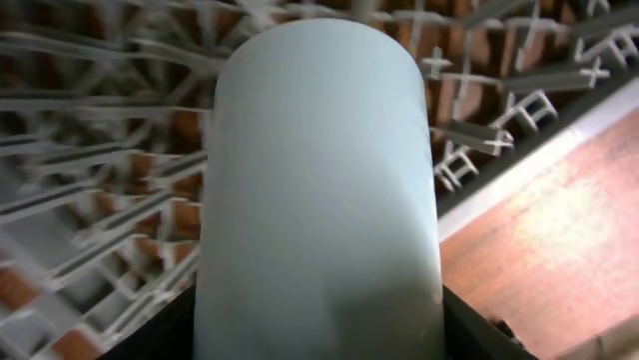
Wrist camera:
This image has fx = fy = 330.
### Depth estimate for the spot at pixel (190, 196), please. (Unit: inches)
around 11.0 inches

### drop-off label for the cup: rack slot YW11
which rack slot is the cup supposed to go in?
The cup goes in rack slot YW11.

### Depth of the light blue cup at (319, 180) from the viewer (inches)?
around 2.6 inches

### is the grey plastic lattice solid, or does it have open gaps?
It has open gaps, with brown showing through.

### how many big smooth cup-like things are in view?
Just one

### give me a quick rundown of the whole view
A pale blue-grey, smooth, cup-like shape fills the middle of the frame. Behind it is grey plastic latticework, blurry on the left. A reddish-brown surface with a bright glare patch is at lower right.

